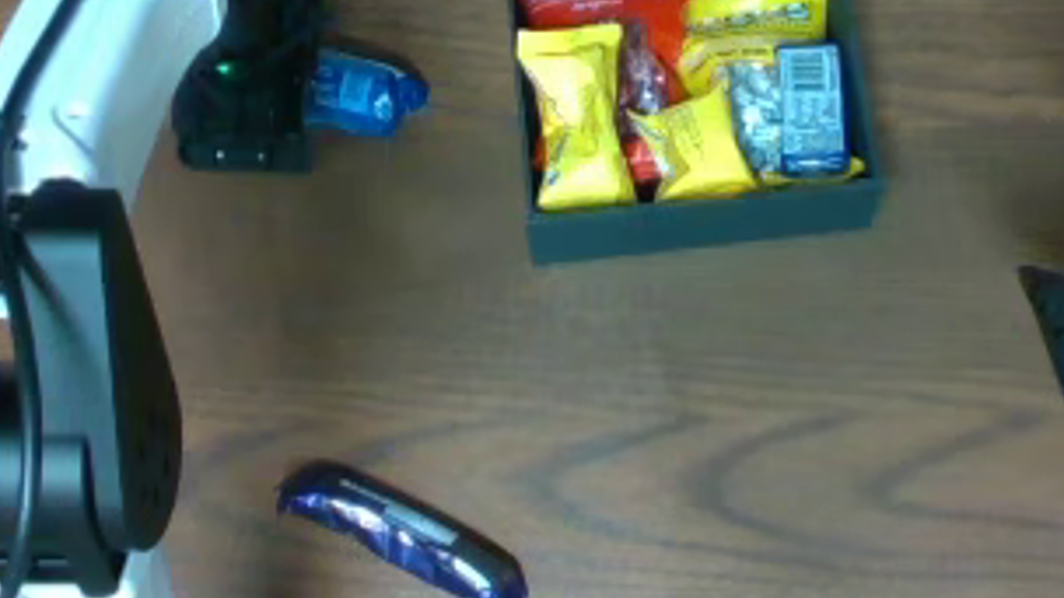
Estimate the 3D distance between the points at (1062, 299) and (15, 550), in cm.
43.9
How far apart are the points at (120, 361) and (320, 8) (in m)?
0.38
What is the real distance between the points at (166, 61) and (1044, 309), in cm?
38.7
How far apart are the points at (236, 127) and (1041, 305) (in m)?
0.41
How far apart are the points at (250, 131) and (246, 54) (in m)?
0.05
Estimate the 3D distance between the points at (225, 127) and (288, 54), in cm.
5.1
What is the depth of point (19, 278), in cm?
48.2
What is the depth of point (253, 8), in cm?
73.4
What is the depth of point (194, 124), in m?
0.82
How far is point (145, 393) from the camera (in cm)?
52.5
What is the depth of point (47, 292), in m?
0.48
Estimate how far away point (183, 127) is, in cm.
81.6
